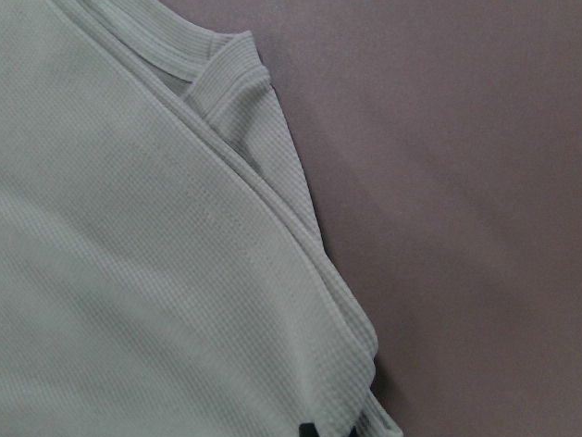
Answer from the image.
Estimate depth: the spot at pixel (67,417).
[A] 27.8 centimeters [B] 19.8 centimeters
B
depth of the spot at pixel (7,214)
[A] 44.8 centimeters [B] 10.0 centimeters [C] 21.2 centimeters [D] 94.7 centimeters
C
camera to the spot at pixel (151,144) distance pls
[A] 20.2 centimeters [B] 14.1 centimeters [C] 9.8 centimeters [D] 6.8 centimeters
A
From this vantage point, how far off is the spot at pixel (309,121)?
[A] 19.3 centimeters [B] 41.8 centimeters
A
From this vantage point, how far off is the spot at pixel (551,61)?
[A] 10.9 centimeters [B] 48.7 centimeters [C] 29.5 centimeters [D] 17.9 centimeters
D
